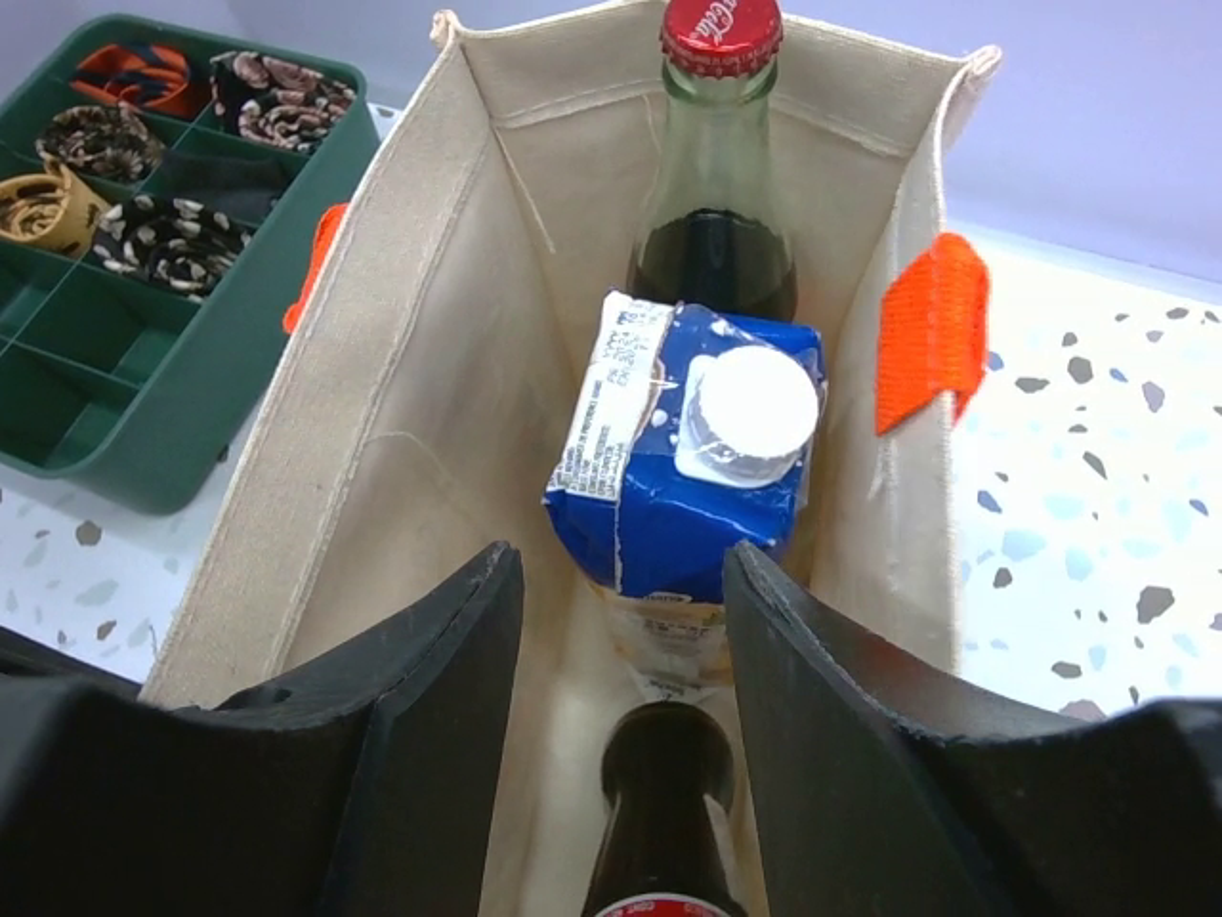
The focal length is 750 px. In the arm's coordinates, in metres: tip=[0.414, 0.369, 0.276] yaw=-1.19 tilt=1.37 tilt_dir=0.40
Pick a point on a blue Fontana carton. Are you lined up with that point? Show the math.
Blue Fontana carton: pixel (686, 459)
Going straight down, the gripper lands at: (670, 729)
Offset right in the image ≈ 0.014 m
Offset up in the image ≈ 0.033 m
Image right, in the arm's axes = (cos(yaw), sin(yaw)) = (cos(-1.19), sin(-1.19)) = (0.372, -0.928)
Image up, in the arm's axes = (-sin(yaw), cos(yaw)) = (0.928, 0.372)
Move = offset right × image right + offset up × image up = 0.014 × (0.372, -0.928) + 0.033 × (0.928, 0.372) = (0.036, -0.001) m
Goal = tip + move = (0.414, 0.369) + (0.036, -0.001) = (0.450, 0.368) m
Length of the move = √(0.036² + (-0.001)²) = 0.036 m
Lined up (within 0.02 m)? 0.036 ≥ 0.02, so no
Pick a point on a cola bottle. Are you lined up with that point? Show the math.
Cola bottle: pixel (715, 174)
Going straight down, the gripper lands at: (670, 729)
Offset right in the image ≈ 0.025 m
Offset up in the image ≈ 0.115 m
Image right, in the arm's axes = (cos(yaw), sin(yaw)) = (cos(-1.19), sin(-1.19)) = (0.372, -0.928)
Image up, in the arm's axes = (-sin(yaw), cos(yaw)) = (0.928, 0.372)
Move = offset right × image right + offset up × image up = 0.025 × (0.372, -0.928) + 0.115 × (0.928, 0.372) = (0.116, 0.020) m
Goal = tip + move = (0.414, 0.369) + (0.116, 0.020) = (0.530, 0.389) m
Length of the move = √(0.116² + 0.020²) = 0.118 m
Lined up (within 0.02 m)? 0.118 ≥ 0.02, so no
